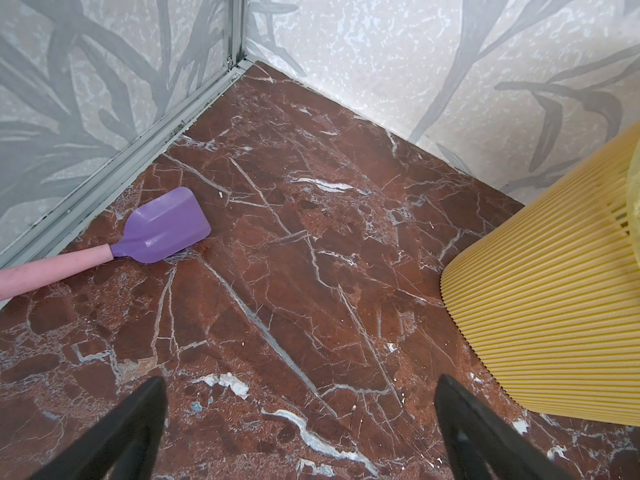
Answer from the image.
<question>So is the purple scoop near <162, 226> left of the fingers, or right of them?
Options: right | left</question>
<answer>left</answer>
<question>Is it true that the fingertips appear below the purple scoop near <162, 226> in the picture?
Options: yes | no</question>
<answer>yes</answer>
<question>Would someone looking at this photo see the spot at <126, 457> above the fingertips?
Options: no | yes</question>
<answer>no</answer>
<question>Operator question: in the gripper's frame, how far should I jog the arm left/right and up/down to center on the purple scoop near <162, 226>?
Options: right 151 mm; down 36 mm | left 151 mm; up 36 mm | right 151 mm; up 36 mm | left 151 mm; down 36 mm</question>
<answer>left 151 mm; down 36 mm</answer>
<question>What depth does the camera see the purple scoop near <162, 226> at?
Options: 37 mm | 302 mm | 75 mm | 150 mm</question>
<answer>302 mm</answer>
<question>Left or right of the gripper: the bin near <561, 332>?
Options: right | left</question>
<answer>right</answer>
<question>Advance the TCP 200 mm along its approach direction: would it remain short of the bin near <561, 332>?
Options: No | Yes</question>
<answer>No</answer>
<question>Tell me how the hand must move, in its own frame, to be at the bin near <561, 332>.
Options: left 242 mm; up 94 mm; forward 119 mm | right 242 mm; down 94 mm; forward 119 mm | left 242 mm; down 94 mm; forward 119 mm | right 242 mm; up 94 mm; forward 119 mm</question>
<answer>right 242 mm; down 94 mm; forward 119 mm</answer>
